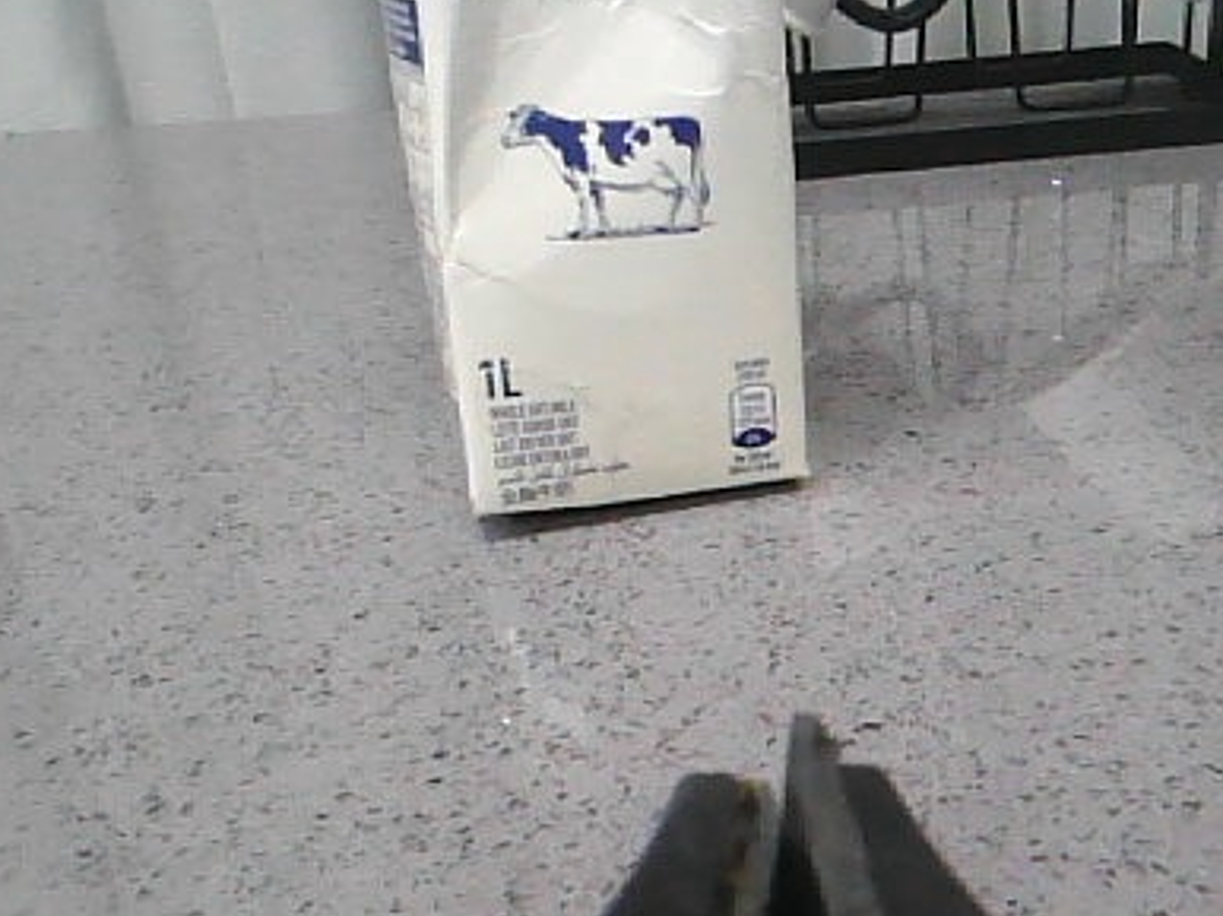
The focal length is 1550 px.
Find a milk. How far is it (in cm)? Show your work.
Location: (584, 4)
Edges: (410, 173), (789, 149)
Apparent size = sqrt((789 - 410)**2 + (173 - 149)**2) = 380 px
Physical size ~ 7.5 cm
Distance from the camera = focal length * physical size / apparent size = 1550 * 7.5 / 380 = 30.6 cm
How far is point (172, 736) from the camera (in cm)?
27.3
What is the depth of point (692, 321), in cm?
31.9
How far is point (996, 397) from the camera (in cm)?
38.5
